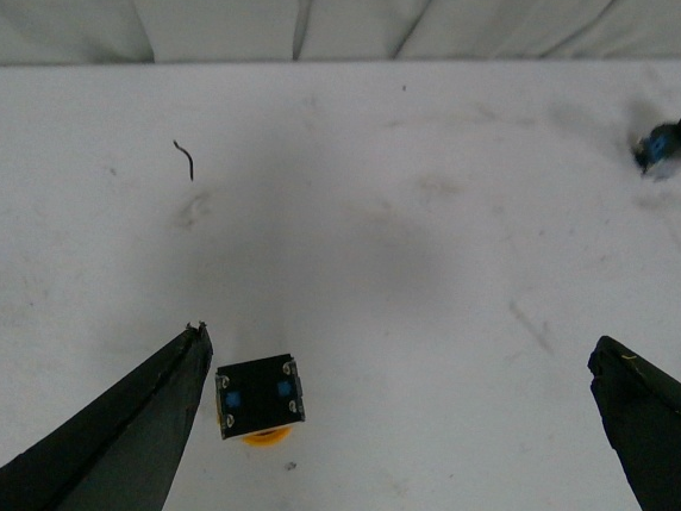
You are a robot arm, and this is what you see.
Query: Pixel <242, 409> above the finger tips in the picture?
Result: nope
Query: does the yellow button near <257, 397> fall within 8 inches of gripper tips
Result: yep
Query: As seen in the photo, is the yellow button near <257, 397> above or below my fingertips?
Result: below
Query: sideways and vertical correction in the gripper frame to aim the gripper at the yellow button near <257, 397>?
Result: 1.9 inches left, 3.7 inches down
